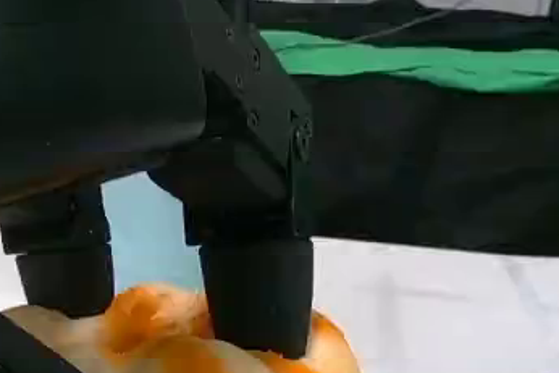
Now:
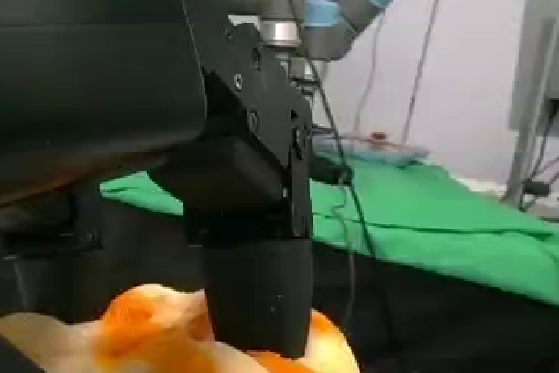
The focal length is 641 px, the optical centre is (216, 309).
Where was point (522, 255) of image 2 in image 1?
out of view
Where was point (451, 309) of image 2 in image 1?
out of view
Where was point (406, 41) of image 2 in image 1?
out of view
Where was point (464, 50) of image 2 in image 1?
out of view
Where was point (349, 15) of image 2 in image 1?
out of view
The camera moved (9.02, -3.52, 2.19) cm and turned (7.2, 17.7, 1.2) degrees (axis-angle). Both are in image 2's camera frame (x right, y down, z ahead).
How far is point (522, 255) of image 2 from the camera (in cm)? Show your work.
In image 1: out of view, so can't triangulate
Depth ≈ 68.6 cm
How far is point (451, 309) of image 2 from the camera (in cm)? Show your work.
In image 1: out of view, so can't triangulate
Depth ≈ 69.7 cm
